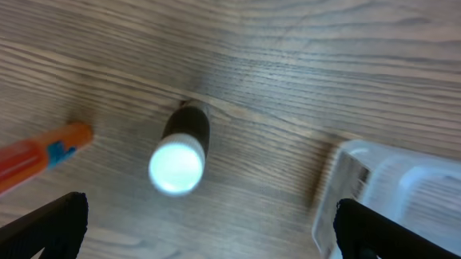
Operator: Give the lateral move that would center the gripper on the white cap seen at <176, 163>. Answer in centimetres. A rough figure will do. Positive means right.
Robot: -2
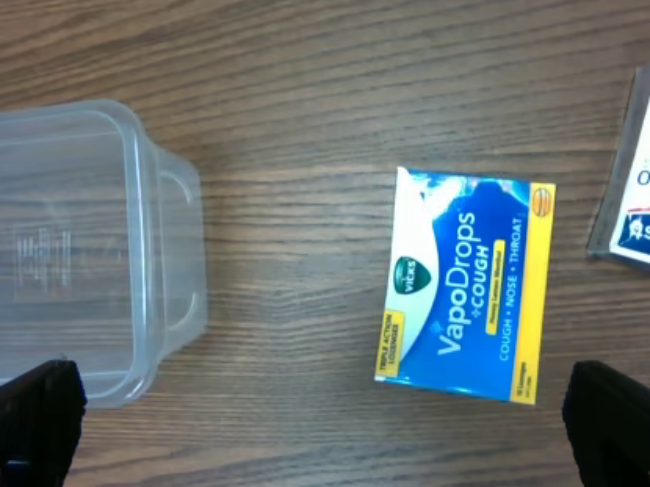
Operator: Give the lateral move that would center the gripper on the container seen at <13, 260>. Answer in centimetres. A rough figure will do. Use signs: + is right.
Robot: -20
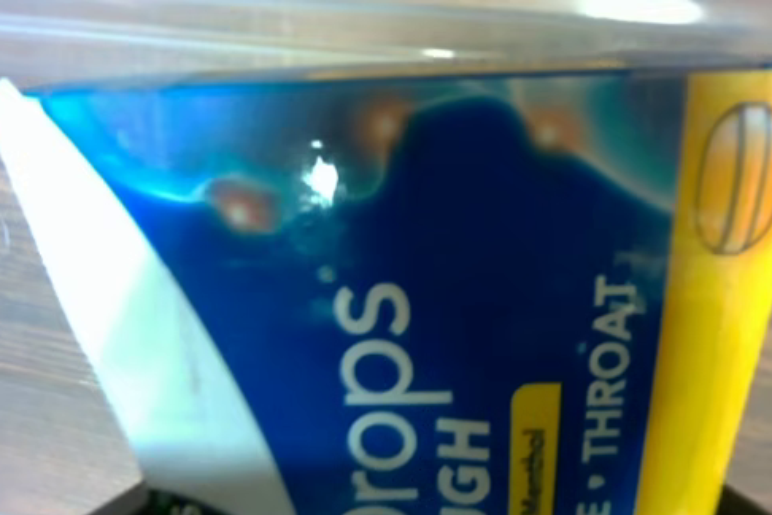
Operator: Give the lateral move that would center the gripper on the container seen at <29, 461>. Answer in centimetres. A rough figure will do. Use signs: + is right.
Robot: -17
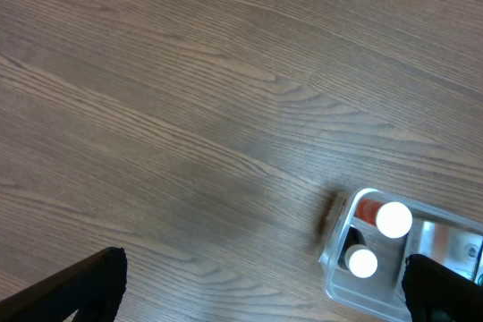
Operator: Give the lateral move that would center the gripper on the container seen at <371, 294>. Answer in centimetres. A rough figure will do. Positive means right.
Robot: 15
